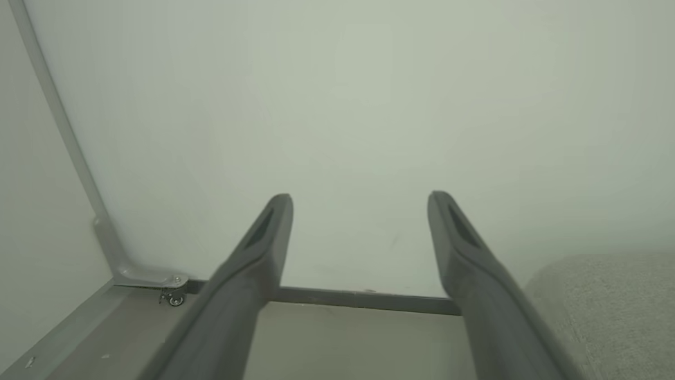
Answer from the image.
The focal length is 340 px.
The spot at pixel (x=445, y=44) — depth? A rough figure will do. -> 56 centimeters.
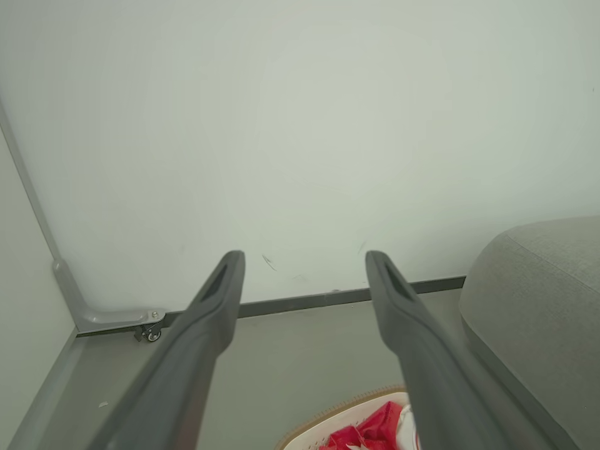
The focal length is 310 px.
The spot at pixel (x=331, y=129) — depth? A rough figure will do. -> 71 centimeters.
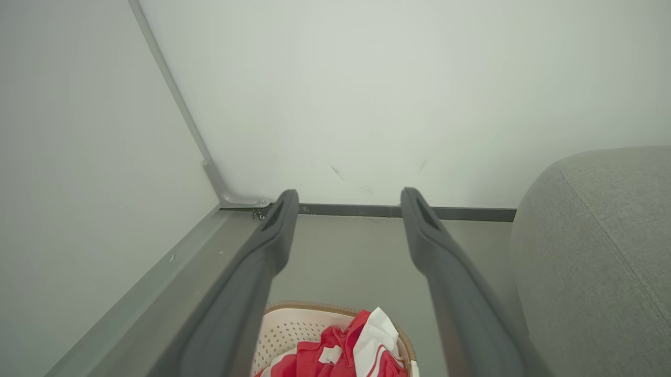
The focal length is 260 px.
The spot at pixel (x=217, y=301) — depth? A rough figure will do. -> 7 centimeters.
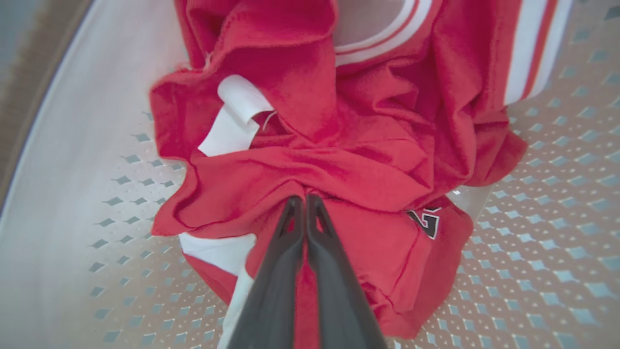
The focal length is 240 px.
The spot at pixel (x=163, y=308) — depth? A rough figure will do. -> 15 centimeters.
